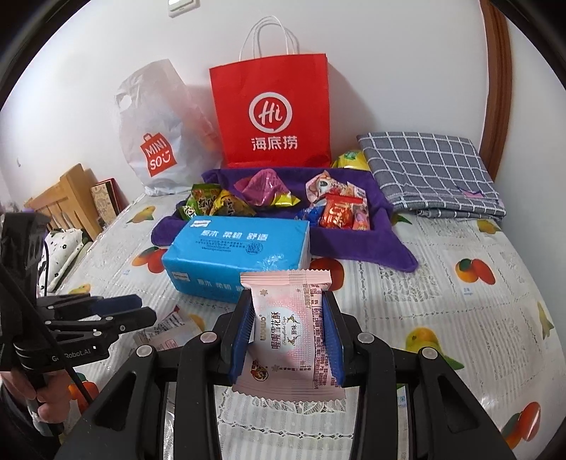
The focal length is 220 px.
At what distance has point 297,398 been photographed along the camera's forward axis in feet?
0.286

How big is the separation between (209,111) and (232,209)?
0.343 meters

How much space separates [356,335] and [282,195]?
0.286 m

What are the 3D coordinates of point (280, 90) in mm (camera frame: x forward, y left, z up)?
(333, 13, 276)

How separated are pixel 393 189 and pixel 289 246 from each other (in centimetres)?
23.8

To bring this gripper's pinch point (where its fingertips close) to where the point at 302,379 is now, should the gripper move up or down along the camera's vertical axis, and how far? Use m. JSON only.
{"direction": "down", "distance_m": 0.031}

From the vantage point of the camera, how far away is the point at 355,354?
0.238 ft

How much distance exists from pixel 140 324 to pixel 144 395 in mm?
141

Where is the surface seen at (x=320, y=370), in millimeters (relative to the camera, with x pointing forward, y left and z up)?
(92, -16, -63)

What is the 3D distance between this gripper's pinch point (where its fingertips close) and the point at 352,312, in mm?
114

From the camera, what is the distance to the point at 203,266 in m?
0.205

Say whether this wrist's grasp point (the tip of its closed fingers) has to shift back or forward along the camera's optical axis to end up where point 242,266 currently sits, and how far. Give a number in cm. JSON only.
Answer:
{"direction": "forward", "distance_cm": 6.7}

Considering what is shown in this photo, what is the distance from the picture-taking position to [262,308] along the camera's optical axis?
10.7 centimetres

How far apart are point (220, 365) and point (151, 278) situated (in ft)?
0.858

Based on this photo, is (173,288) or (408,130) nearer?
(173,288)

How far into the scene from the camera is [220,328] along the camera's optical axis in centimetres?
8.5

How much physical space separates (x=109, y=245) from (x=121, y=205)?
0.511 m

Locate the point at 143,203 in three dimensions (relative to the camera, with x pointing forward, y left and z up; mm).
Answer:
(463, 367, 95)

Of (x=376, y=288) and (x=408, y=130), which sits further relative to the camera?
(x=408, y=130)

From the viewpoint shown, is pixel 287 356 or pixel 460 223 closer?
pixel 287 356

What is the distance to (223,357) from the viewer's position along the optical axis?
71 millimetres

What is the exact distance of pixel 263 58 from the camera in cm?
29.2

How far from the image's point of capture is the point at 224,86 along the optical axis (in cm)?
33.4

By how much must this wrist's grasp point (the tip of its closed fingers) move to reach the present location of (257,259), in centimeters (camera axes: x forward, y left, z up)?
(7.1, 2.9, 1.9)

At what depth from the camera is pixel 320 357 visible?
9.5cm

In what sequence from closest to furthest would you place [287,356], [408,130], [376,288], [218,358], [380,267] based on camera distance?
[218,358] < [287,356] < [376,288] < [380,267] < [408,130]

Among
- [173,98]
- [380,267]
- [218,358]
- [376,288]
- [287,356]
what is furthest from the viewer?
[173,98]
